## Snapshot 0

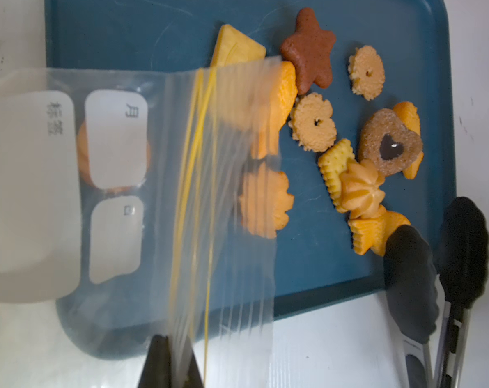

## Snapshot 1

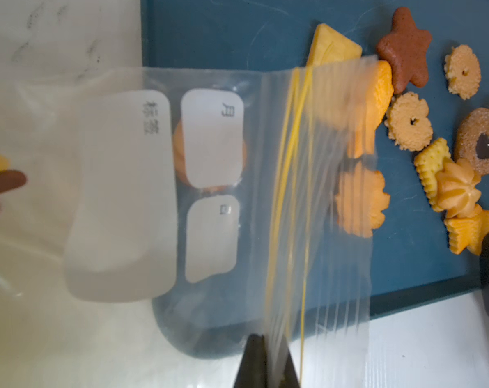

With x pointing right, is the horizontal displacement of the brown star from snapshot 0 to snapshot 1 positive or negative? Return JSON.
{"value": "positive"}
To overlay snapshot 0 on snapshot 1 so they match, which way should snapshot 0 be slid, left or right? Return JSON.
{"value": "right"}
